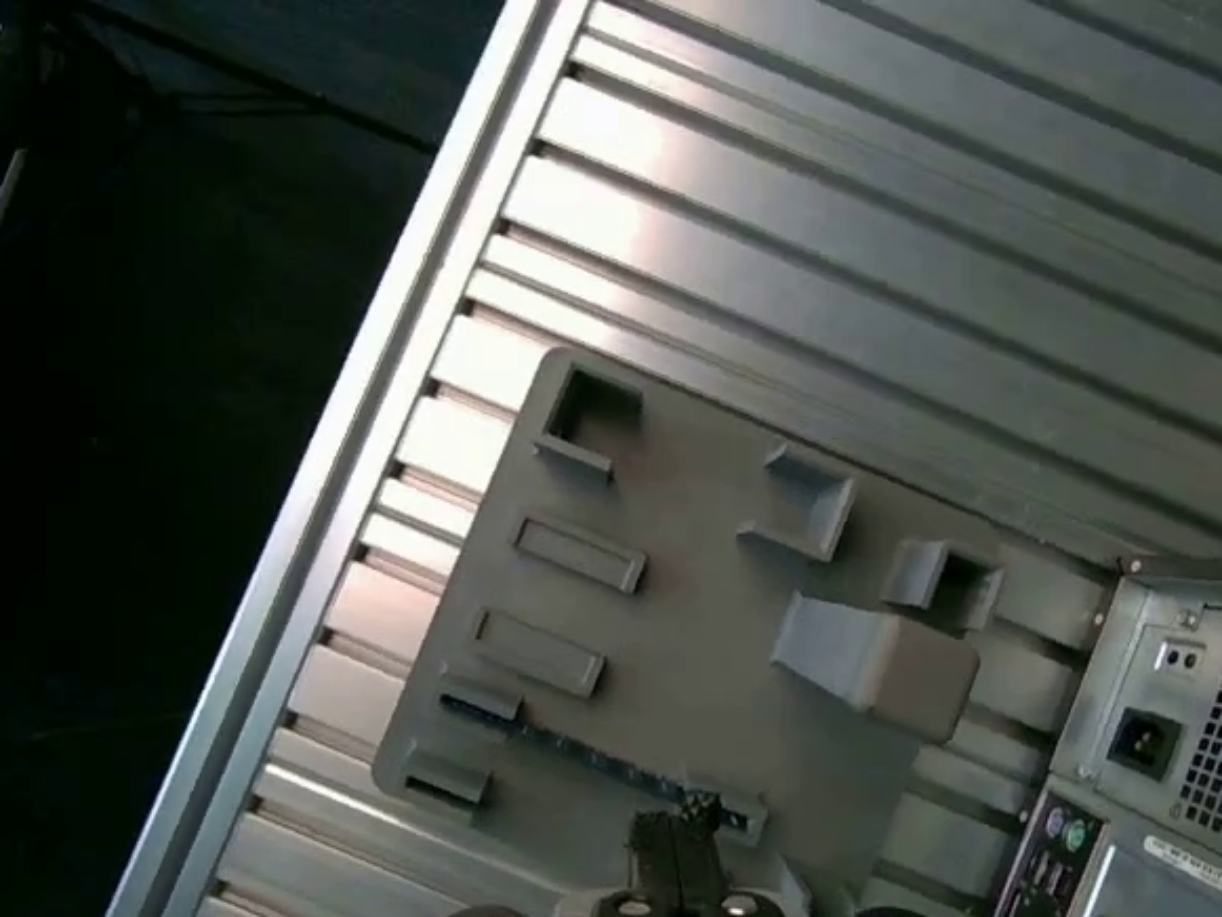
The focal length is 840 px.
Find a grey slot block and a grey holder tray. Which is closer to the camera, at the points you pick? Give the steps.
Grey slot block: at (905, 674), depth ≈ 22.5 cm
Grey holder tray: at (598, 678), depth ≈ 35.9 cm
Comparison: 22.5 < 35.9
Answer: grey slot block
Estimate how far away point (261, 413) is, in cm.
120.2
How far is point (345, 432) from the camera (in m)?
0.370
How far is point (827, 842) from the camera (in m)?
0.362
